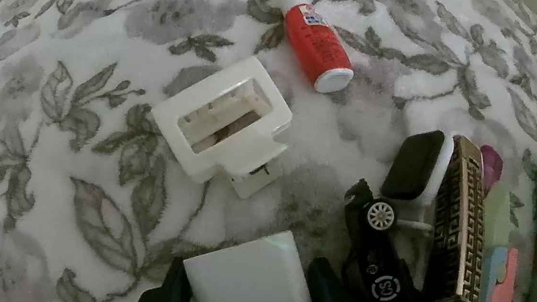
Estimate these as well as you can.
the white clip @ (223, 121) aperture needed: 0.050 meters
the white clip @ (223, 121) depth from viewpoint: 0.141 meters
